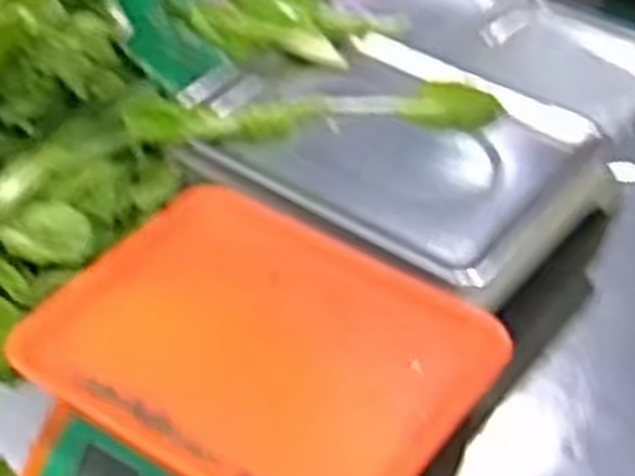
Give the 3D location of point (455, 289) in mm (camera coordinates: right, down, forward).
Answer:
(103, 38, 826)

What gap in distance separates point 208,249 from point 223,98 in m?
0.195

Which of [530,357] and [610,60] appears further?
[610,60]

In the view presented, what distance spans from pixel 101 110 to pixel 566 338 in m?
0.437

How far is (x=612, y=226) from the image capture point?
0.990 metres

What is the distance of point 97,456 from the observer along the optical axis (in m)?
0.760

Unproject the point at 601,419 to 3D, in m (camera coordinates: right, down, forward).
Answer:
(0.225, 0.144, 0.860)

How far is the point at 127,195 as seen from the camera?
949 mm

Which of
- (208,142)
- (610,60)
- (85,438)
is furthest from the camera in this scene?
(610,60)

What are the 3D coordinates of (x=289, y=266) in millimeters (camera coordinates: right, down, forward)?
(-21, 21, 835)

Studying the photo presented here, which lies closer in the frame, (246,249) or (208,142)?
(246,249)

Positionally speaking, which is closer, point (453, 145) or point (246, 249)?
point (246, 249)

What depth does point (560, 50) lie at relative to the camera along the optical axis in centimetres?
115.1

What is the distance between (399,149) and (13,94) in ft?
1.047

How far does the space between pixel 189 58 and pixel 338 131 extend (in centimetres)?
22.9

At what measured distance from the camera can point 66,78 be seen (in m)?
0.950

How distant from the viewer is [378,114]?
0.946 meters

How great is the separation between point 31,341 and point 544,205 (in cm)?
40.1

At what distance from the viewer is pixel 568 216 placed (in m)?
0.901

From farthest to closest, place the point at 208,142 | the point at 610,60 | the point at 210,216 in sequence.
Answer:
the point at 610,60, the point at 208,142, the point at 210,216

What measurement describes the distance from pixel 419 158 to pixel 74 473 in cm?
37.5

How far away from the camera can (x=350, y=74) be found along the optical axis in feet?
3.318

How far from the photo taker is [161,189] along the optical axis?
3.105 feet
